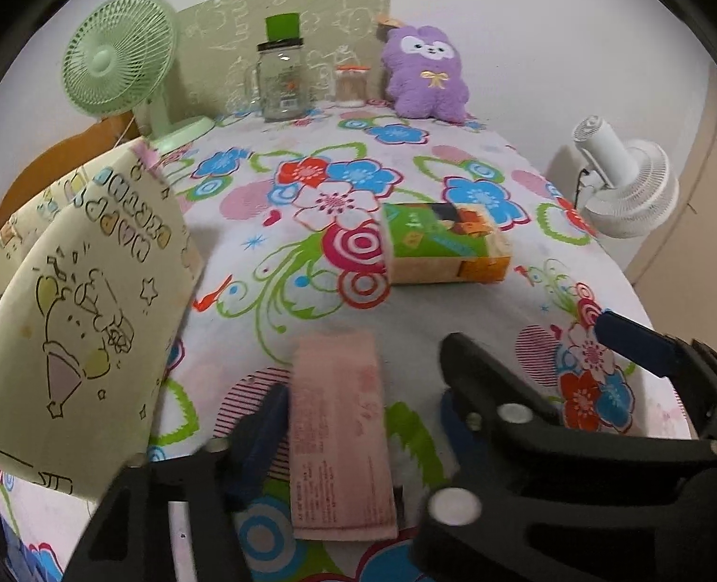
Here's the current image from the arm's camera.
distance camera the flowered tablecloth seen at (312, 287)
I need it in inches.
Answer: 6.4 inches
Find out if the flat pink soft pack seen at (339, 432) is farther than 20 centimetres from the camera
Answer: no
